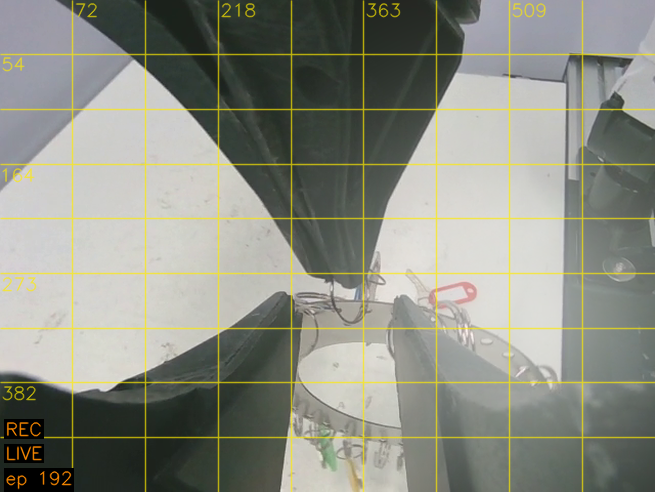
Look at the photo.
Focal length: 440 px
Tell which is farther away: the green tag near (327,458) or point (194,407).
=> The green tag near (327,458).
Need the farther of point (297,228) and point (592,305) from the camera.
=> Point (592,305).
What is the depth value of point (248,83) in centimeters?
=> 8.3 centimetres.
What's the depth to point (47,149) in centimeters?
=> 66.1 centimetres.
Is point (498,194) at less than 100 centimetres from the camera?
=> Yes.
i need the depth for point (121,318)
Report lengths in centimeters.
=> 46.6 centimetres.
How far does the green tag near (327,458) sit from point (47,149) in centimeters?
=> 59.4 centimetres.
